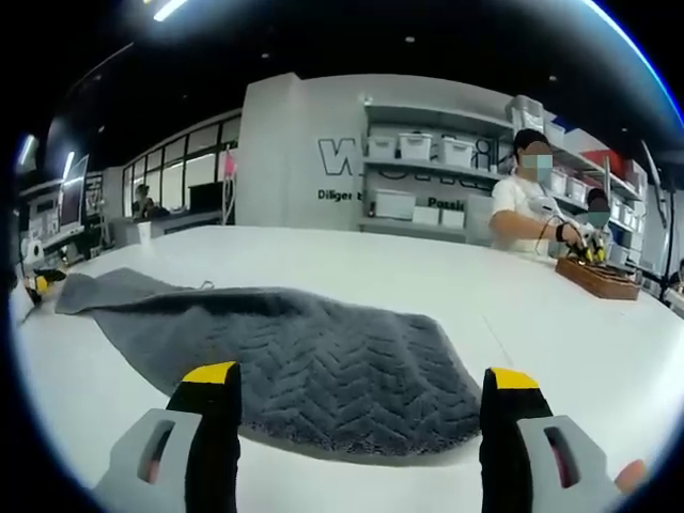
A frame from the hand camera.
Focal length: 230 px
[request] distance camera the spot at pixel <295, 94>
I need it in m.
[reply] 2.186 m
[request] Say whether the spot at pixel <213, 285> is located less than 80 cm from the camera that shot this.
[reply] yep
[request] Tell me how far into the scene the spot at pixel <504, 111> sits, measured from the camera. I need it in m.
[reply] 1.878 m
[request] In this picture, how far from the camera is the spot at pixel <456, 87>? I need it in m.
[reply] 1.926 m
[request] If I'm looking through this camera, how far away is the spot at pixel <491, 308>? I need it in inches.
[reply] 12.2 in
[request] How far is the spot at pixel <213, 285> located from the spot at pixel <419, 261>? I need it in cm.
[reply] 46.8 cm
